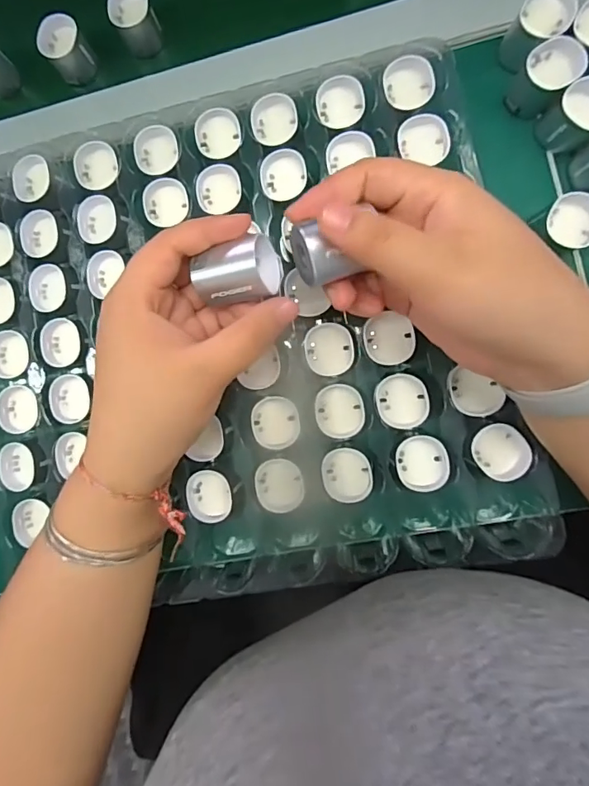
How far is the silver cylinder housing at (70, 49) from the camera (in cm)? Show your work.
Edge pixels: (46, 15), (85, 85)
Real size ≈ 5.8 cm
Size in the image = √((85 - 46)² + (85 - 15)²) = 80 px
Focal length ≈ 490 px
Distance from the camera = focal length · real size / size in the image = 490 · 5.8 / 80 = 35.5 cm
